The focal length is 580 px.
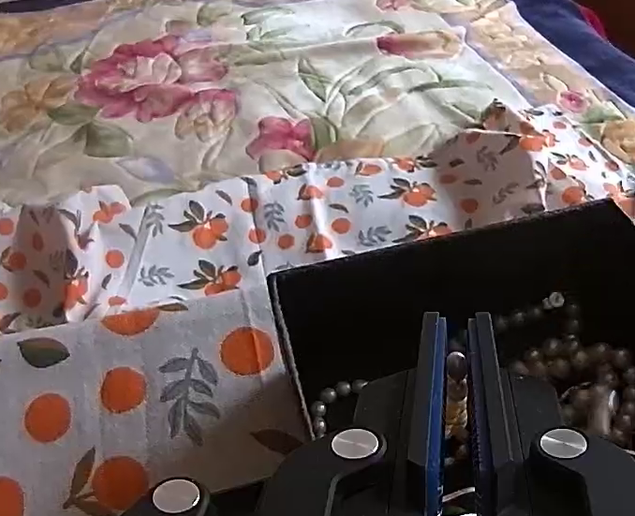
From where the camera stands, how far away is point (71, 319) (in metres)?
0.529

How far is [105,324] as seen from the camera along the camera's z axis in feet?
0.761

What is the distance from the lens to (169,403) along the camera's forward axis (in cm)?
21.1

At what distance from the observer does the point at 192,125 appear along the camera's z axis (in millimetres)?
800

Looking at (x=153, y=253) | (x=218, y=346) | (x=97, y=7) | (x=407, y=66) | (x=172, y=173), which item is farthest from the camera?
(x=97, y=7)

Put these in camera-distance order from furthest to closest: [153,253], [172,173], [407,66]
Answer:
[407,66], [172,173], [153,253]

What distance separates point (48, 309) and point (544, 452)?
1.921ft

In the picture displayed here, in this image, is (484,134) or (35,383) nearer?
(35,383)

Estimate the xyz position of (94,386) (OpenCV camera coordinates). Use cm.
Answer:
(-9.1, 5.2, 21.5)

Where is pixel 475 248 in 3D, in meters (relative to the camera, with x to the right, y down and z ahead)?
(0.052, -0.003, 0.186)

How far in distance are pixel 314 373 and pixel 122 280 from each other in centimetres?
42.8

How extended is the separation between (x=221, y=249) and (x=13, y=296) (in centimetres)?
24.1

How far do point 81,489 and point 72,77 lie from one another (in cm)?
90.5

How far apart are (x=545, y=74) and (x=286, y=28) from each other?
0.473 metres

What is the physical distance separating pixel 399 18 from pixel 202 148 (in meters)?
0.502

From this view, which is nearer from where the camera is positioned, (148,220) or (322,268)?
(322,268)

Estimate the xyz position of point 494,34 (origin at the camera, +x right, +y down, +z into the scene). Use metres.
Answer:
(0.320, -0.419, 0.983)

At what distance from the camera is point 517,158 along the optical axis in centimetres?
61.9

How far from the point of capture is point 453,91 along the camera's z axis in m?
0.832

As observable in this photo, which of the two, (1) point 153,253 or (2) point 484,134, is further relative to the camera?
(2) point 484,134

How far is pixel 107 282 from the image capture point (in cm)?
57.0

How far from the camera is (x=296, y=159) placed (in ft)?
2.398

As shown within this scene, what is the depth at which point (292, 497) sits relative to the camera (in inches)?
2.97
